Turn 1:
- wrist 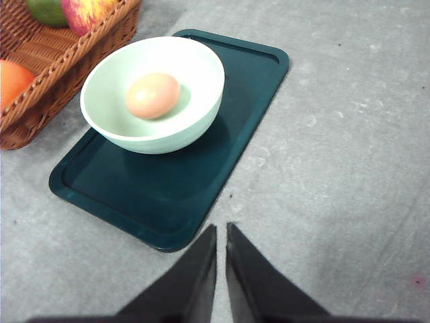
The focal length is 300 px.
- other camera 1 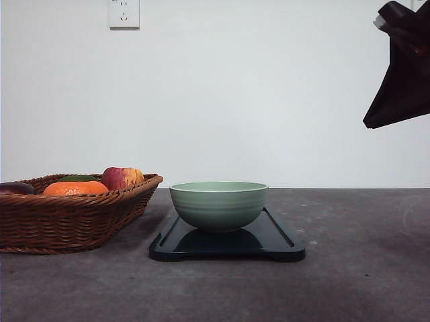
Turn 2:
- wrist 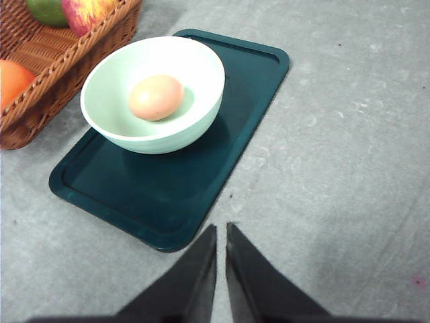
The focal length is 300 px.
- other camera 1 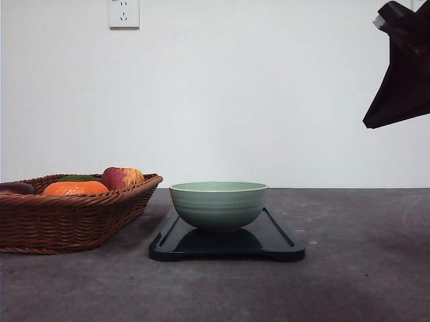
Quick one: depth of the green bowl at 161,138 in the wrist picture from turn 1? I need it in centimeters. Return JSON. {"value_cm": 25.0}
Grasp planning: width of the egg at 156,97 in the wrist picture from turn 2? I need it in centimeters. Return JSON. {"value_cm": 5.8}
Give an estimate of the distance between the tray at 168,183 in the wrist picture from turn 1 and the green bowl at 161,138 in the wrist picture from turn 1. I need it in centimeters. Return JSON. {"value_cm": 5.6}
